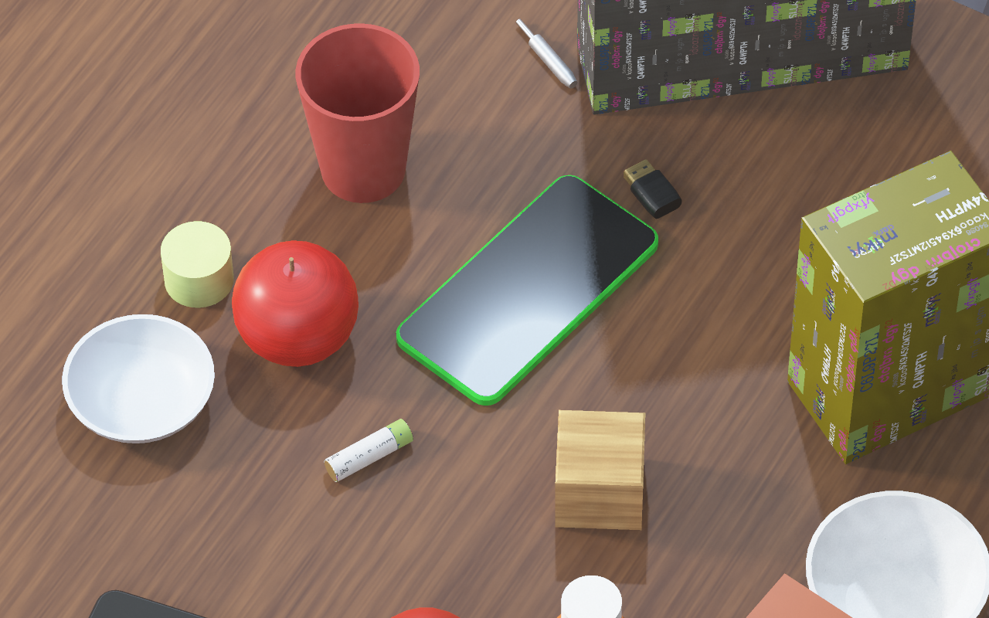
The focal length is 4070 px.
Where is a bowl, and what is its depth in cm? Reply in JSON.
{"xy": [138, 378], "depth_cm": 229.2}
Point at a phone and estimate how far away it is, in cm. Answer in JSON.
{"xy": [527, 290], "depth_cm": 231.9}
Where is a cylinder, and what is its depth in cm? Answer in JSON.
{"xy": [197, 264], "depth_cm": 230.6}
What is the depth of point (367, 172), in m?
2.336
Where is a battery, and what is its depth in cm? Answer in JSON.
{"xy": [368, 449], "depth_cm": 225.2}
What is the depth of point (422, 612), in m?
2.143
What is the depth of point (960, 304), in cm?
218.4
